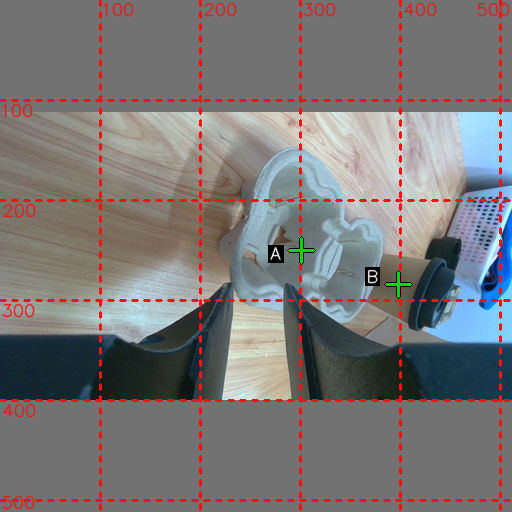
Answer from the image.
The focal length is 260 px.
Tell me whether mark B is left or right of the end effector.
right
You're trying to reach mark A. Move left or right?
right
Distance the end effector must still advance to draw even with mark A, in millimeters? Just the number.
57
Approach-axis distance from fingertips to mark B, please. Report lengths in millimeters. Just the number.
85
